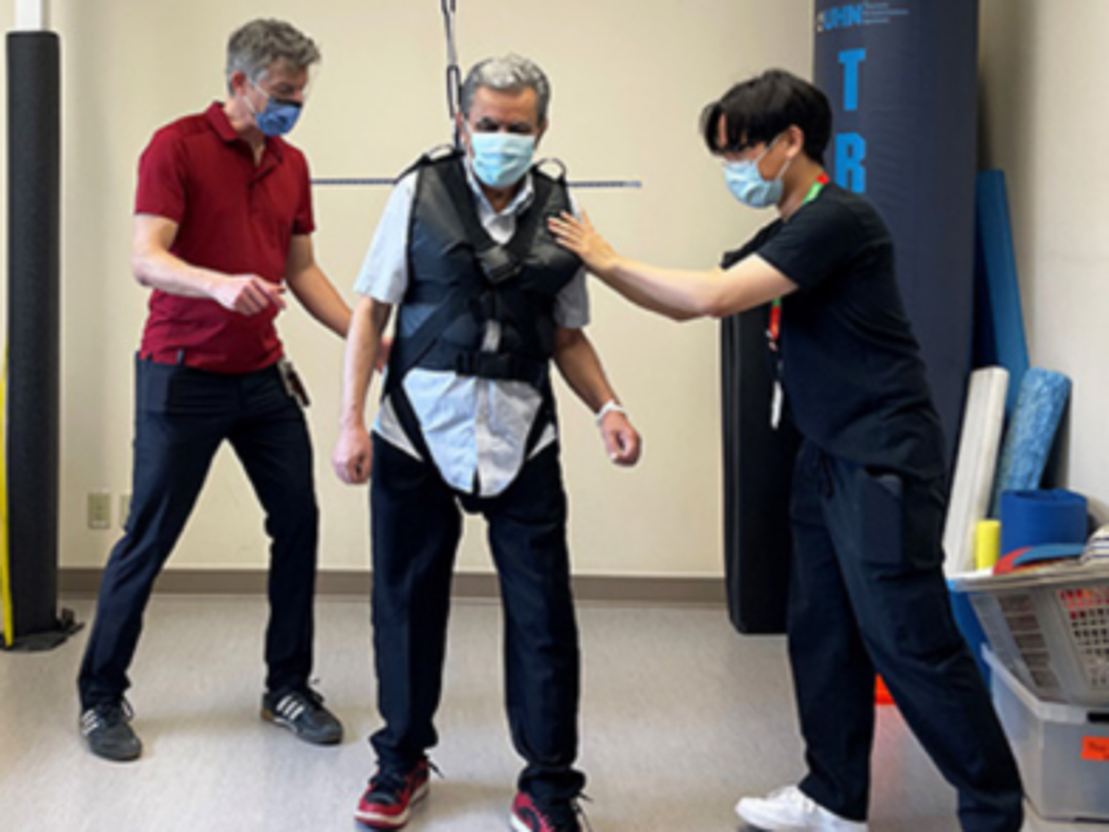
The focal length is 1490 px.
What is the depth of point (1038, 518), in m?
3.197
